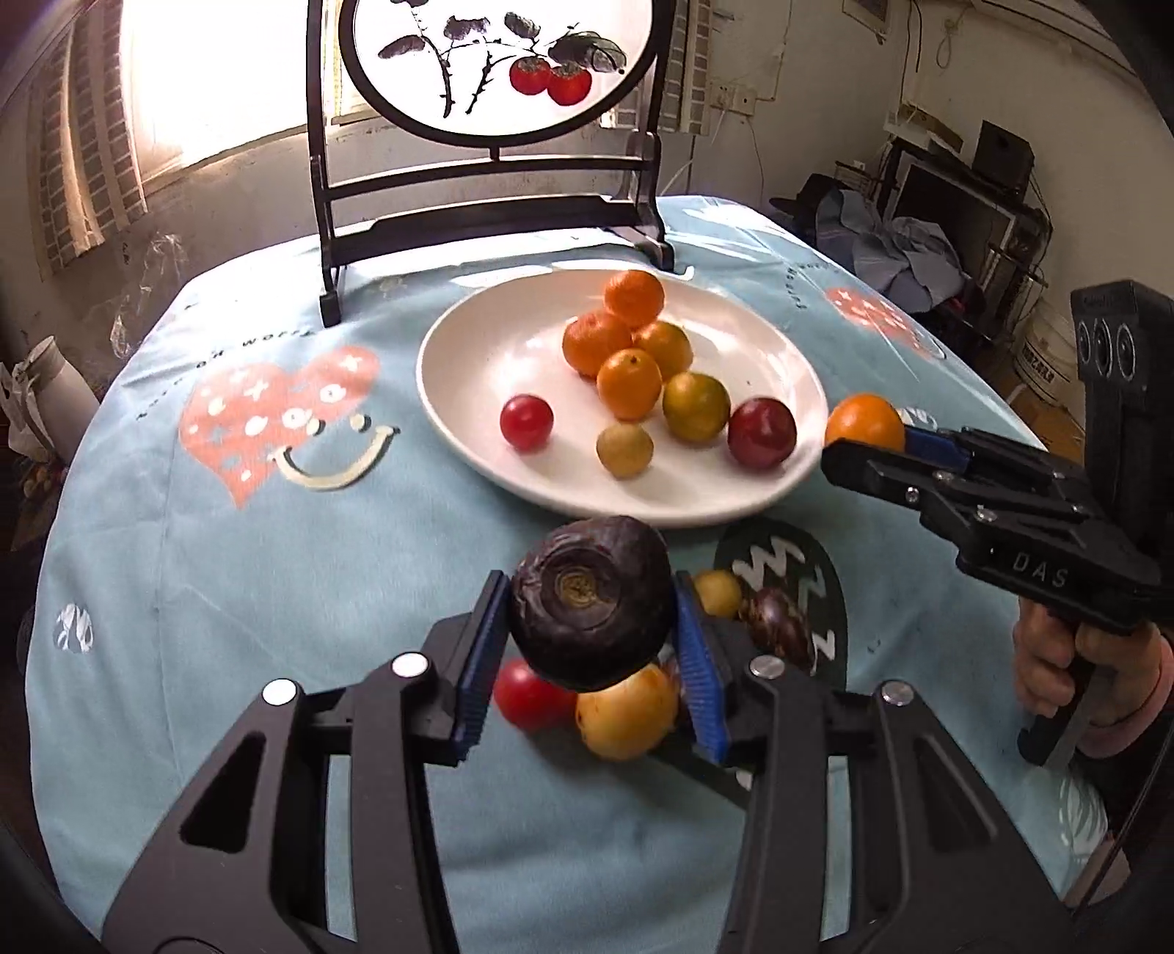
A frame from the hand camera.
Name the wider object in real life: the cherry tomato near (527, 419) or the dark purple-brown fruit near (593, 614).
Answer: The dark purple-brown fruit
If someone slid the white plate near (495, 346) over to the dark purple-brown fruit near (593, 614), would it travel up or down in the frame?
Answer: Down
Within the camera frame, is the cherry tomato near (527, 419) situated up or down from the dark purple-brown fruit near (593, 614)?
Answer: Up
The cherry tomato near (527, 419) is fixed. To meet it, should the dark purple-brown fruit near (593, 614) go farther from the camera or closer to the camera? Reply with one of those two words.
Answer: Farther
